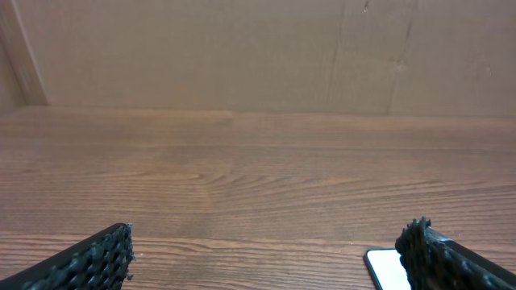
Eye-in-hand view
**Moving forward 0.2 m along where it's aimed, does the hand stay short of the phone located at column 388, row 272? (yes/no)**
No.

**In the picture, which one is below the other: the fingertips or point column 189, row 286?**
In the picture, point column 189, row 286 is below the fingertips.

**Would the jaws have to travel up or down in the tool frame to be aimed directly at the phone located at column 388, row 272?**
Move down.

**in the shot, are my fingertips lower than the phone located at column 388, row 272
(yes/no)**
No.

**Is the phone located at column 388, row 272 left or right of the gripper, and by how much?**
Just about 129 mm to the right.

